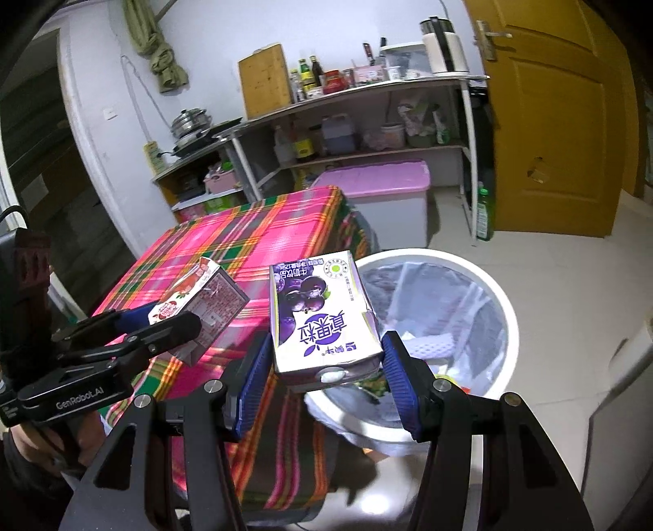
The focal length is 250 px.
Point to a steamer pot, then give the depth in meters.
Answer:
[190,121], 1.264 meters

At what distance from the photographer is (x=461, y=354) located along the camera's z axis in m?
0.324

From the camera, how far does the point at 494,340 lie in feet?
0.759

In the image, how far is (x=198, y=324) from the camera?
0.152 meters

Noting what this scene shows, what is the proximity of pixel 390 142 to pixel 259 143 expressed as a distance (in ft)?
2.240

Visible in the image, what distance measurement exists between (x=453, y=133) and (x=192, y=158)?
1.346 meters

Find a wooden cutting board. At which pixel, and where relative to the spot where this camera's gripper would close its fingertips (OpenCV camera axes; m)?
(265,81), offset (-0.338, -1.137, 0.961)

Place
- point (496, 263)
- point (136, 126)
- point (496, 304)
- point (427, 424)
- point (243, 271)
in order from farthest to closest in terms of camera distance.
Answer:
point (136, 126) → point (496, 263) → point (243, 271) → point (496, 304) → point (427, 424)

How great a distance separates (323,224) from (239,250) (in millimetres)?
154

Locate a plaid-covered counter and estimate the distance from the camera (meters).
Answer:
(244, 241), 0.443 meters

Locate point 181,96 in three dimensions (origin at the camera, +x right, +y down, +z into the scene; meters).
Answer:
(-1.073, -1.330, 1.284)

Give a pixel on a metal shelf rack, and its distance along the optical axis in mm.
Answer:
(367, 88), 699 mm

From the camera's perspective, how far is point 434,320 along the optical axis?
34.1cm

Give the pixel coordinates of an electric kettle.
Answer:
(442, 45)

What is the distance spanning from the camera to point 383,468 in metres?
0.477

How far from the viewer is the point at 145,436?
4.7cm

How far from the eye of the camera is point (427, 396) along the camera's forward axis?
0.236ft

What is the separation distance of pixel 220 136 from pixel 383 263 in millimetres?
1082

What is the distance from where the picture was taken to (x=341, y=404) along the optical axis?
0.211 meters

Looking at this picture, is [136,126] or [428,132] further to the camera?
[136,126]

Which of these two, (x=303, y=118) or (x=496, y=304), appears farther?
(x=303, y=118)

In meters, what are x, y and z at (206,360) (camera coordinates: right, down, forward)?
(-0.130, 0.095, 0.244)
